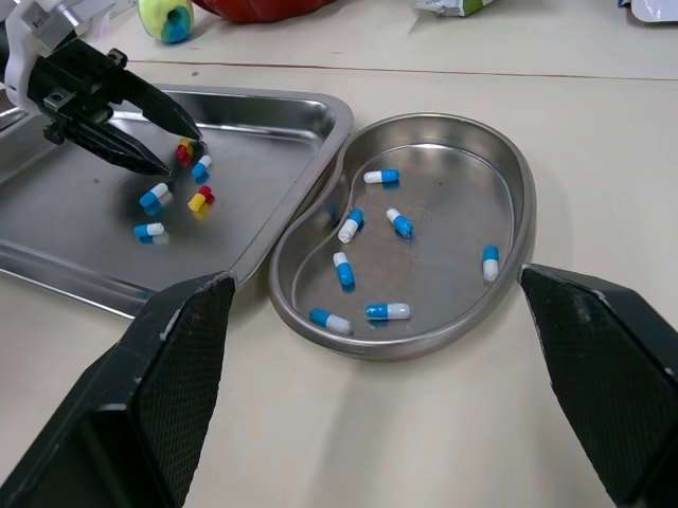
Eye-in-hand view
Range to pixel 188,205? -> About 28.5 cm
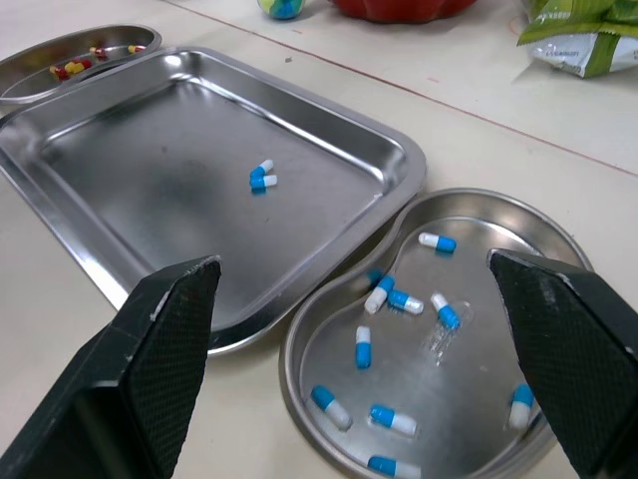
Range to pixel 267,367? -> About 18.7 cm
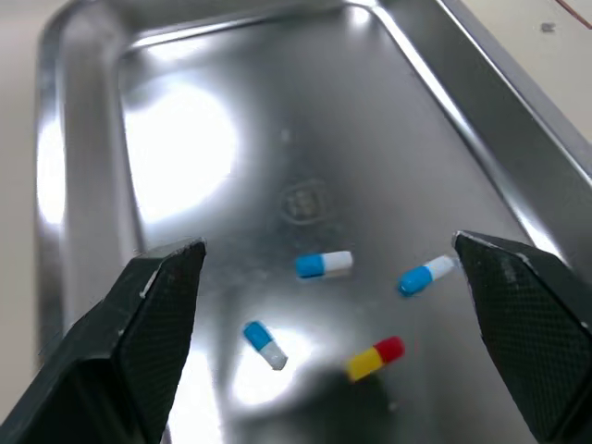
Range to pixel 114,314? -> About 6.1 cm
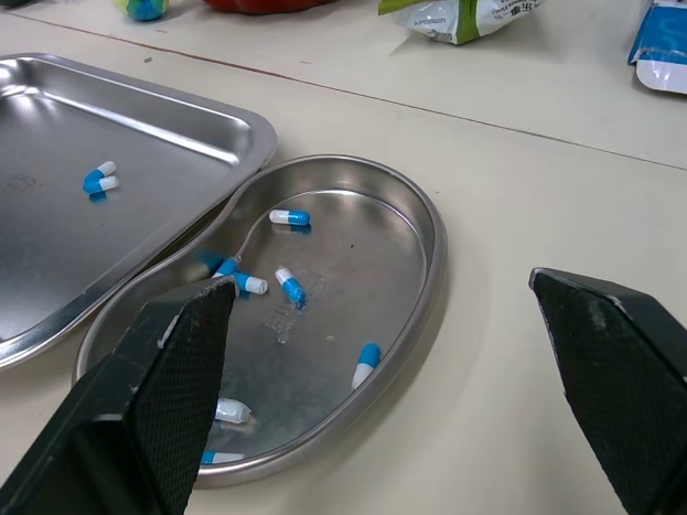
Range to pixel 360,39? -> About 40.3 cm
